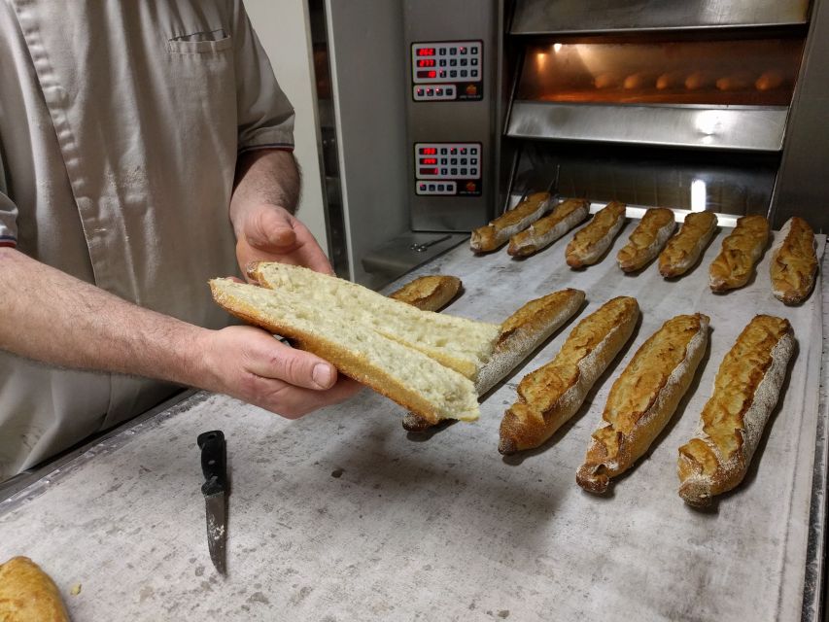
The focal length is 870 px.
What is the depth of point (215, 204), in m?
1.453
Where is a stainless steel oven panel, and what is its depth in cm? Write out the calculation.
Position in the image: (652, 124)
Edges: (510, 120), (784, 128)
Span in the image = √((784 − 510)² + (128 − 120)²) = 274 px
True span ≈ 58.8 cm
Depth = focal length × true span ÷ span in the image = 870 × 58.8 ÷ 274 = 186.7 cm
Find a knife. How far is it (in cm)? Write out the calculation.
Position in the image: (215, 494)
Edges: (212, 431), (220, 573)
Span in the image = √((220 − 212)² + (573 − 431)²) = 142 px
True span ≈ 18.0 cm
Depth = focal length × true span ÷ span in the image = 870 × 18.0 ÷ 142 = 110.3 cm
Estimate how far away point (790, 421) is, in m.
1.216
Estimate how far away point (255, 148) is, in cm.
157.1
